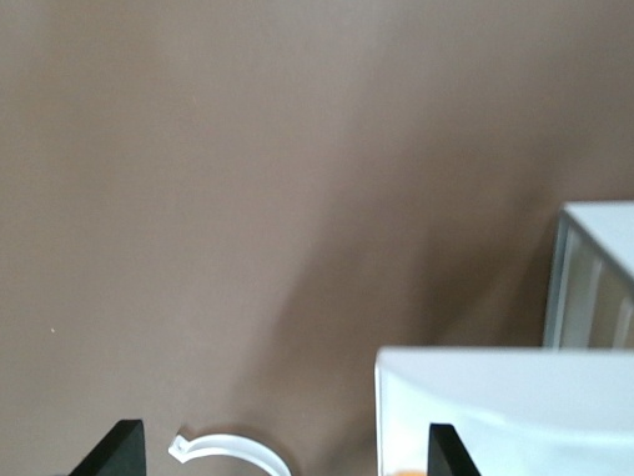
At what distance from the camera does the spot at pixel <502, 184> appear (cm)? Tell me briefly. Measured from the camera, the spot at pixel <502, 184> is 42.4 cm away.
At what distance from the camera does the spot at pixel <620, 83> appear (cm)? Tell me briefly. Measured from the camera, the spot at pixel <620, 83> is 38.1 cm away.
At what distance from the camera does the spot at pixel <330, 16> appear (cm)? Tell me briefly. Measured from the camera, the spot at pixel <330, 16> is 39.0 cm away.
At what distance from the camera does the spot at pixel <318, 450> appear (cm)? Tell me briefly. Measured from the camera, the spot at pixel <318, 450> is 57.9 cm away.
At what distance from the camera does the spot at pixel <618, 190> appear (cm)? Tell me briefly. Measured from the camera, the spot at pixel <618, 190> is 41.3 cm away.
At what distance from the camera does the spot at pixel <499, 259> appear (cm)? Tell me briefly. Measured from the camera, the spot at pixel <499, 259> is 45.1 cm away.
